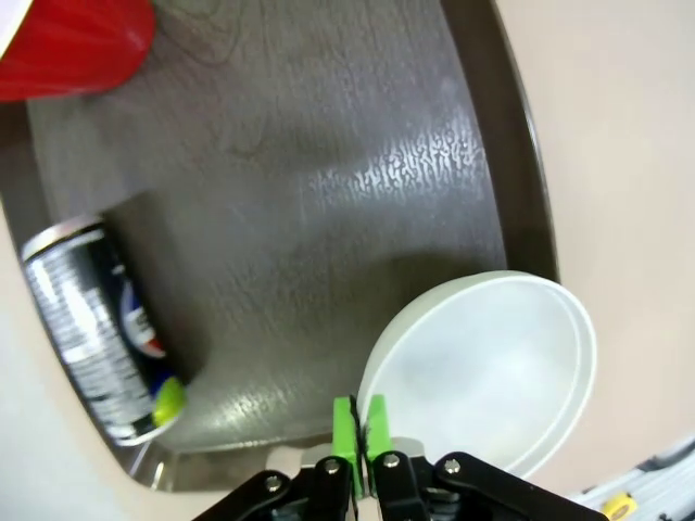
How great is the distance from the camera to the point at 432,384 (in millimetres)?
168

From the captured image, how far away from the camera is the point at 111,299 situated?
0.179m

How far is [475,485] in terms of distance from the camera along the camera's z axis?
0.260 feet

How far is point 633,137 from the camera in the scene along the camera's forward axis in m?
0.197

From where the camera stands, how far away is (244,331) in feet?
0.695

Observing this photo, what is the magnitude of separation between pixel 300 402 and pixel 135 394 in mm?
96

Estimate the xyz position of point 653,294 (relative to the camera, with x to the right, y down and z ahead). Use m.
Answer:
(0.235, 0.019, 0.228)

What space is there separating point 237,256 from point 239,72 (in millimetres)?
95

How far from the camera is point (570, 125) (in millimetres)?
192

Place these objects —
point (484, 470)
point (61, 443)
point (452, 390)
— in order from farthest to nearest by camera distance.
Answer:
point (61, 443) > point (452, 390) > point (484, 470)

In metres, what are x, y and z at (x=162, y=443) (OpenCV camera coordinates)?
(-0.121, 0.119, 0.233)

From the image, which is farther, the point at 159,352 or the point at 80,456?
the point at 80,456

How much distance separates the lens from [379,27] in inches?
6.69

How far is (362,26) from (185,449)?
27.8 cm

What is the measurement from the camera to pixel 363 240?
0.660 feet

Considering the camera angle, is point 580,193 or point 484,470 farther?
point 580,193

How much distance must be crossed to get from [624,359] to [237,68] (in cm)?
32.5

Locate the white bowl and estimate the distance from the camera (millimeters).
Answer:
(483, 370), 169 millimeters
